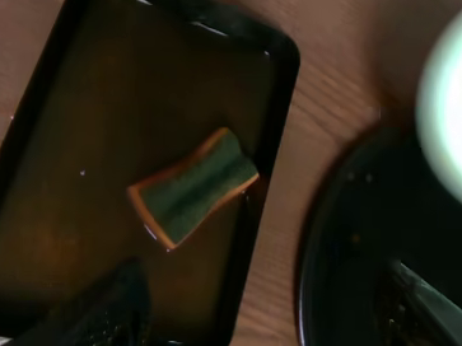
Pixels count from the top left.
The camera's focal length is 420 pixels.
1. If I poke the black tray at (x=387, y=215) on its right side, will it slide toward the centre of the photo?
yes
2. Which side of centre would the black tray at (x=387, y=215) appear on in a copy of this photo wrongly mirrored left-to-right once, left or right?
left
